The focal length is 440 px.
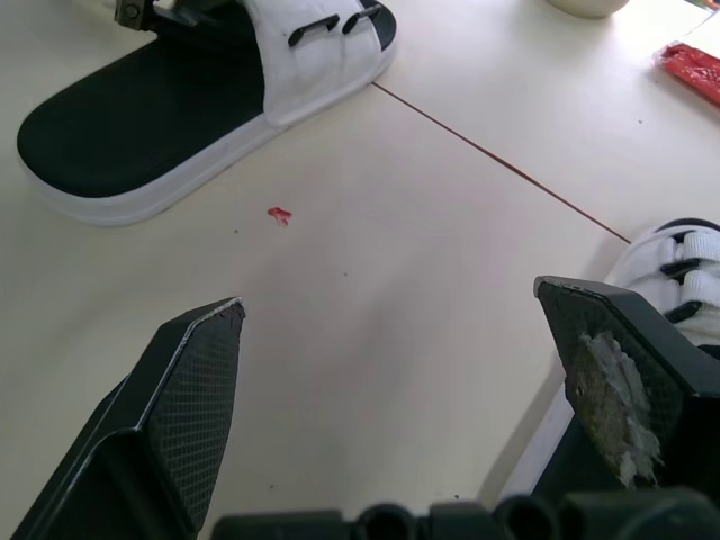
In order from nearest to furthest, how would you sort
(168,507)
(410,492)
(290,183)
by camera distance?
(168,507)
(410,492)
(290,183)

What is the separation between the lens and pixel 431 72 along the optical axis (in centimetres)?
30.4

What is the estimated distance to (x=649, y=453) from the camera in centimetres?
6.3

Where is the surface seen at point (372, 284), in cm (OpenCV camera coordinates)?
(0.6, 0.6, 21.4)

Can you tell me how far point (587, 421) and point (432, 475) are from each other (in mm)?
111

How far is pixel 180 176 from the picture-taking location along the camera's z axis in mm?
216

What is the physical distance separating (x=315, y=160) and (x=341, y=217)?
0.04 metres

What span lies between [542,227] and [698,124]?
0.657 ft

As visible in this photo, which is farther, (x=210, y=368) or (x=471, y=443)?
(x=471, y=443)

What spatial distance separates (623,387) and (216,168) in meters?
0.21

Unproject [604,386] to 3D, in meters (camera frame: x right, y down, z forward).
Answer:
(0.041, 0.019, 0.074)

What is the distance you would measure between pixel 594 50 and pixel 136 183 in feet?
1.22

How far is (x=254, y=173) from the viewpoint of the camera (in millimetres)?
236

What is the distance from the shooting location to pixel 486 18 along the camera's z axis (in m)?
0.36

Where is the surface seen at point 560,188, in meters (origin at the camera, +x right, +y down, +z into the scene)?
(0.124, -0.052, 0.271)

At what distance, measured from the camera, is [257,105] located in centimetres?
23.7

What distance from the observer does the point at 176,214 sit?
21.4 centimetres

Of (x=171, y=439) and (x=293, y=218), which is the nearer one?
(x=171, y=439)

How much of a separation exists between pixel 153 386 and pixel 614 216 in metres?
0.28

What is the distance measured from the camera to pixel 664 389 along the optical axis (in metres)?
0.06

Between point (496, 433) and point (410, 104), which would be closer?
point (496, 433)

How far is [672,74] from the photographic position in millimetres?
367

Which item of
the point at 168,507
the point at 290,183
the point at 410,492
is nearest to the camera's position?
the point at 168,507
